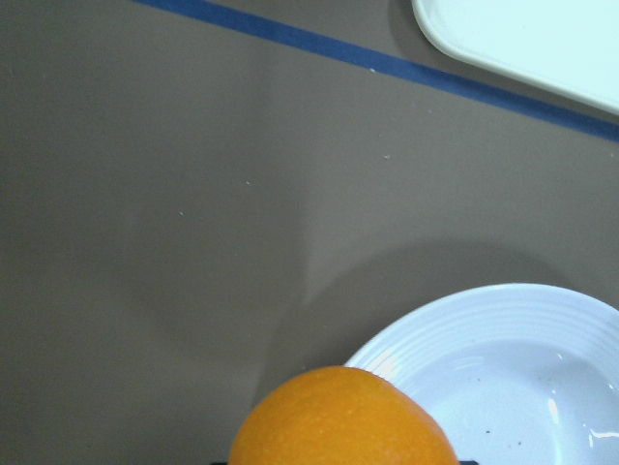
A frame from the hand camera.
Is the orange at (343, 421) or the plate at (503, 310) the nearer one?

orange

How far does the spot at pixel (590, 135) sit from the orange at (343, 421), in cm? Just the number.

21.9

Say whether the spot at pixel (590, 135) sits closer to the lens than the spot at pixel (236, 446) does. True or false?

False

